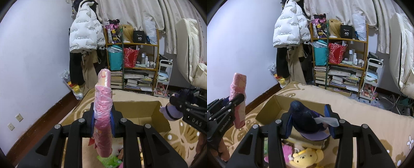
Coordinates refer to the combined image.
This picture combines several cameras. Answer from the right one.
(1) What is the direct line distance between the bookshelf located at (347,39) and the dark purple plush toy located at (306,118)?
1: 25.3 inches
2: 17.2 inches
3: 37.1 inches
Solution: 3
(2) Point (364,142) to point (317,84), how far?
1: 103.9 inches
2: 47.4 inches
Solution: 2
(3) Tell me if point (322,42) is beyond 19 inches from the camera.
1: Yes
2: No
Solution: 1
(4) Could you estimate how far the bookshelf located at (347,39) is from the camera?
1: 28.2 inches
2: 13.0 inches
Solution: 1
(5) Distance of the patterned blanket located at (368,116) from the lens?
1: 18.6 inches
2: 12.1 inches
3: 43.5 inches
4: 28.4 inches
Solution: 2
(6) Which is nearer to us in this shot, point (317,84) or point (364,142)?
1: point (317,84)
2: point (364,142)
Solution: 2
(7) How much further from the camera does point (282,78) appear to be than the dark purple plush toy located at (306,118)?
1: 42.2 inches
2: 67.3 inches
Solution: 1
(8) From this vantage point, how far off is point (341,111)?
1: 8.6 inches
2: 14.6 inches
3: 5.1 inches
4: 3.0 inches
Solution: 2
